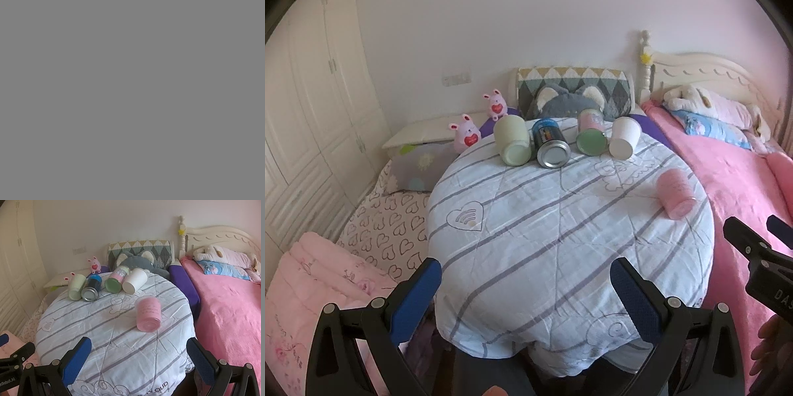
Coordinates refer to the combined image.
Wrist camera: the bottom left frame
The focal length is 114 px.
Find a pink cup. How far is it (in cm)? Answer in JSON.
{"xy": [148, 313], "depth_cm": 24.8}
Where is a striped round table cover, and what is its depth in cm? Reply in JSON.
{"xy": [110, 336], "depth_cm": 26.5}
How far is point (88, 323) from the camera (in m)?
0.305
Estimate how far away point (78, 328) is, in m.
0.294
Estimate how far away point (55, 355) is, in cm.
21.9
